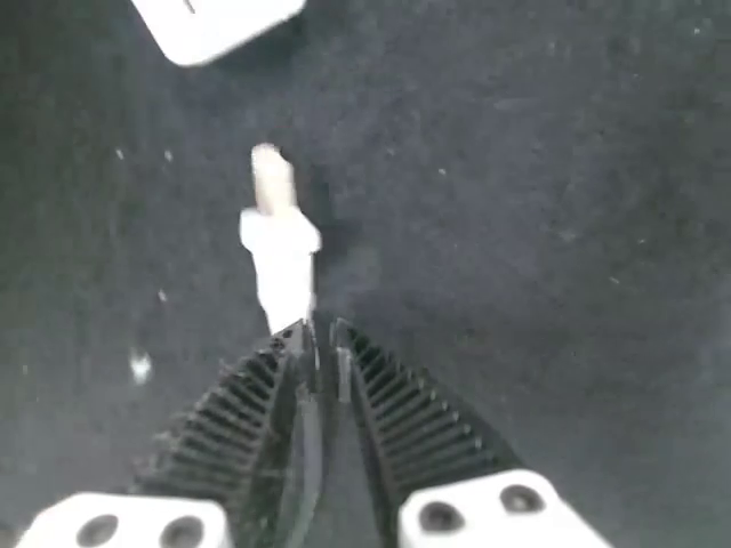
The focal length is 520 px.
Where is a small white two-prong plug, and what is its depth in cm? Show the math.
Location: (280, 233)
Endpoints: (243, 246), (313, 225)
Size in pixels = √((313 − 243)² + (246 − 225)²) = 73 px
True size ≈ 1.9 cm
Distance = focal length × true size / size in pixels = 520 × 1.9 / 73 = 13.5 cm
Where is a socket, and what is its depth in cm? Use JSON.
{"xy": [217, 22], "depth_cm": 9.5}
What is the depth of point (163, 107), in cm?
11.8
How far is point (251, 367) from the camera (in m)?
0.11
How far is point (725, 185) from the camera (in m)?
0.14
